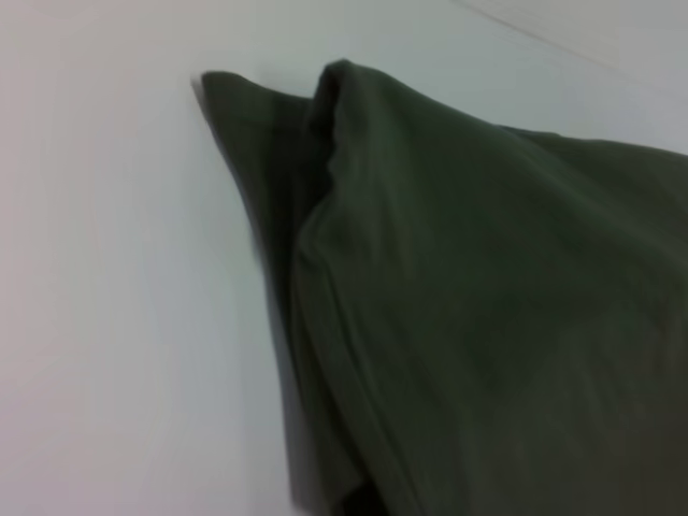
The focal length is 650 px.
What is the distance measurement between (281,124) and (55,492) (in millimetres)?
161

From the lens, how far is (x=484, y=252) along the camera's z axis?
296 millimetres

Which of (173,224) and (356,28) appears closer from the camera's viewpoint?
(173,224)

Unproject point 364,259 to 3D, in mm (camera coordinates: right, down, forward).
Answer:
(11, -1, 254)

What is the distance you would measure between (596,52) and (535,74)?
0.391 feet

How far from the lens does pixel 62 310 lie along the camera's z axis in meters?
0.189

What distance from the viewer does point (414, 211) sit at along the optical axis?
285mm

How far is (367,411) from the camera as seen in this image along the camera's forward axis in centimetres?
22.3

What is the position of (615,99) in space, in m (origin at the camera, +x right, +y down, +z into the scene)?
(0.212, -0.124, 0.503)

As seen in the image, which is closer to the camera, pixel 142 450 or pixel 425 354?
pixel 142 450

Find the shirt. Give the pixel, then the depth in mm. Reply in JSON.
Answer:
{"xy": [483, 302], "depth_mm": 279}

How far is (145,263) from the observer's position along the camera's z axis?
0.691 ft

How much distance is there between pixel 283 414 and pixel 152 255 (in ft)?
0.220

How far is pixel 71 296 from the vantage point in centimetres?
19.2

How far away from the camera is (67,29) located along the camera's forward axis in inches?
9.34

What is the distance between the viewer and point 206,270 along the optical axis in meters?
0.223

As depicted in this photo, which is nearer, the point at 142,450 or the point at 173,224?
the point at 142,450

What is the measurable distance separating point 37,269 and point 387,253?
0.129m
